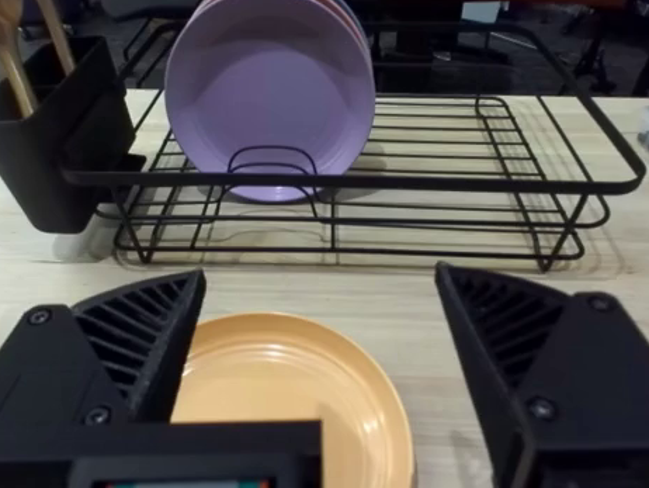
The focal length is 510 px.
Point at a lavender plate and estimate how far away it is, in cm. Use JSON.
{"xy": [269, 82], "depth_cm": 43.8}
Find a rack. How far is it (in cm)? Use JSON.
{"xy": [512, 183], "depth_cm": 33.0}
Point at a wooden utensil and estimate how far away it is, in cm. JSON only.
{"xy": [0, 11], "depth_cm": 38.0}
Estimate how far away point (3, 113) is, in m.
0.374
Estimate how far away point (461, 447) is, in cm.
29.5
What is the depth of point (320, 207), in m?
0.463
